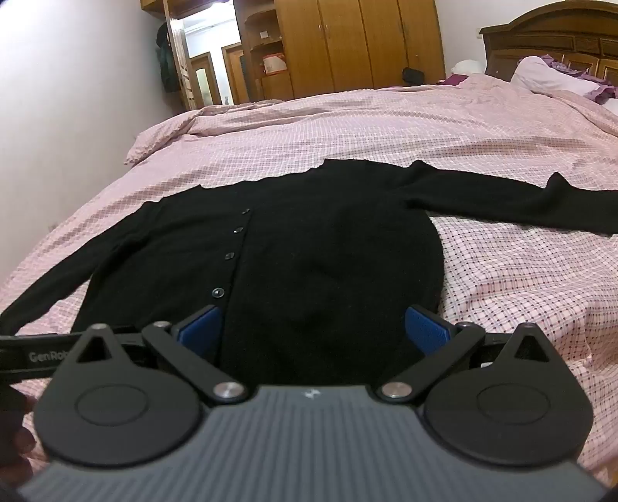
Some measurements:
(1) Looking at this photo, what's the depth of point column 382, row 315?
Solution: ~0.210 metres
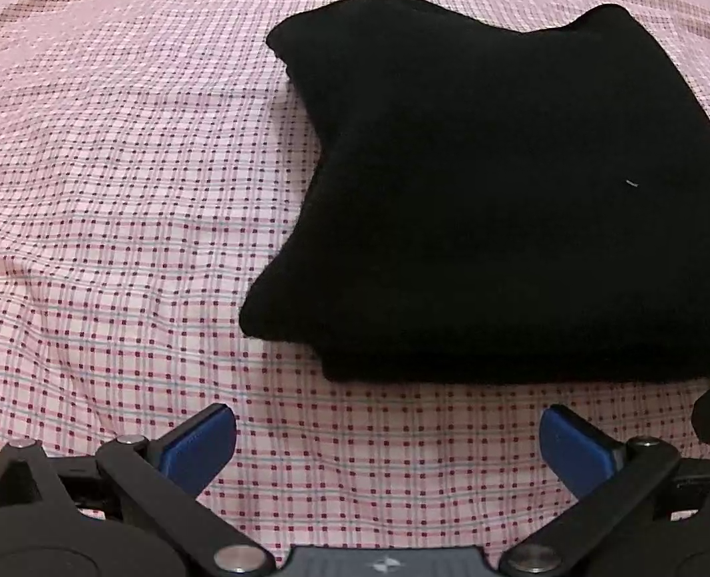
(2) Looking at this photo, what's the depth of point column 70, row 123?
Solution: ~0.278 metres
